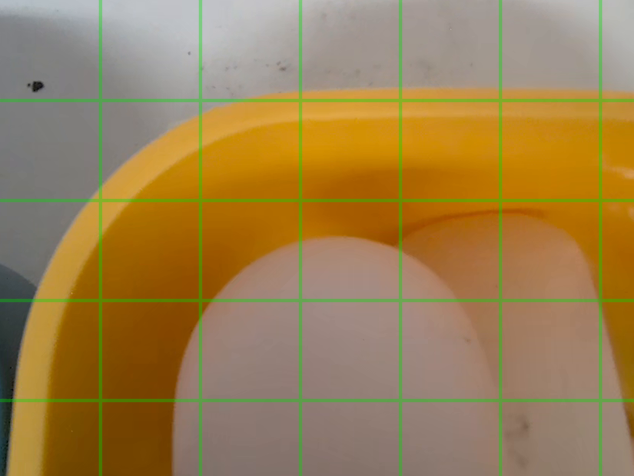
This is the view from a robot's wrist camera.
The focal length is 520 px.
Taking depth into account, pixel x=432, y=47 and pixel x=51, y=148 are 12.5 centimetres apart.
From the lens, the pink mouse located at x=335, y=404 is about 7.9 centimetres away.
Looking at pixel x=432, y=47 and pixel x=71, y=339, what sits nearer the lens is pixel x=71, y=339.
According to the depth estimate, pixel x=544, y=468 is 10.2 centimetres from the camera.
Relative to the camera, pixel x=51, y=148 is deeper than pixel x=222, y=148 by 6.6 centimetres.
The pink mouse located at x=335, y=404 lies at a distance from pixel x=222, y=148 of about 4.8 centimetres.
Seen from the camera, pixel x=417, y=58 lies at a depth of 17.3 centimetres.
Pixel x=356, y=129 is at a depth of 10.1 centimetres.
